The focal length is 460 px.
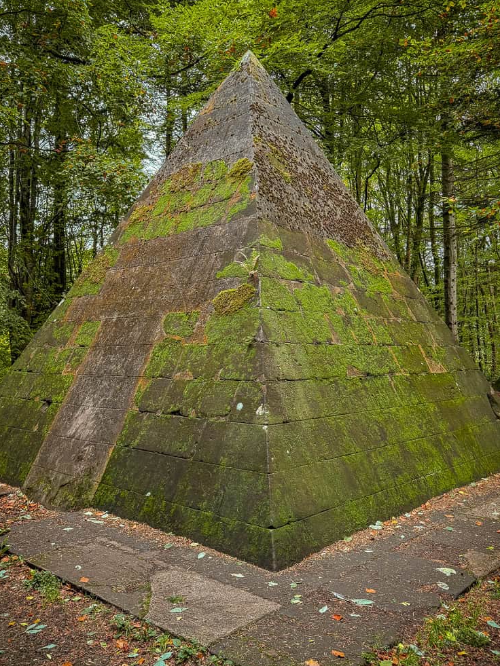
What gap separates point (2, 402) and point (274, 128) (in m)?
4.60

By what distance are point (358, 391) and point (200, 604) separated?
2.32 m

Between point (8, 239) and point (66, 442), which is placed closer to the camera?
point (66, 442)

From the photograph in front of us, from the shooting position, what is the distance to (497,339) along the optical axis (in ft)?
59.9

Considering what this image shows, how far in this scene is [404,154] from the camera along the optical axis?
12.1 meters

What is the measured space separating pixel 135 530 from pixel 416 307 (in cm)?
419

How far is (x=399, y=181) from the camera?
17401 mm

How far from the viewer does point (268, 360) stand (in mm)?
3612

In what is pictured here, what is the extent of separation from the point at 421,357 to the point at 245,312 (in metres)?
2.53

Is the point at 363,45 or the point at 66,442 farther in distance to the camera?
the point at 363,45

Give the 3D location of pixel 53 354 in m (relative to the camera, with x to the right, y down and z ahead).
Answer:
(-2.36, 0.26, 5.53)

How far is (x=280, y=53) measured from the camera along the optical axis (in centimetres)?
897

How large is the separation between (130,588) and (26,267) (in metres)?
10.8

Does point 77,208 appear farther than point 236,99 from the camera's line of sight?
Yes

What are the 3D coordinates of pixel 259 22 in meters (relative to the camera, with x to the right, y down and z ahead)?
(0.19, -5.96, 8.93)

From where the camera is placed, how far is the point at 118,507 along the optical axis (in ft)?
12.8

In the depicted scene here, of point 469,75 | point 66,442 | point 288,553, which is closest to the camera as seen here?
point 288,553

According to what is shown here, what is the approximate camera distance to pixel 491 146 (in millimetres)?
14109

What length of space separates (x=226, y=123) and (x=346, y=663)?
497 centimetres

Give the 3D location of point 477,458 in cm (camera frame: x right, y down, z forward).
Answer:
(258, 142, 521)

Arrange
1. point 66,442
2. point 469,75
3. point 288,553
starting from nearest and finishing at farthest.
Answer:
point 288,553 → point 66,442 → point 469,75

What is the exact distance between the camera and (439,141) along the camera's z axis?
10634 millimetres

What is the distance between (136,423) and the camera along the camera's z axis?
13.7 ft
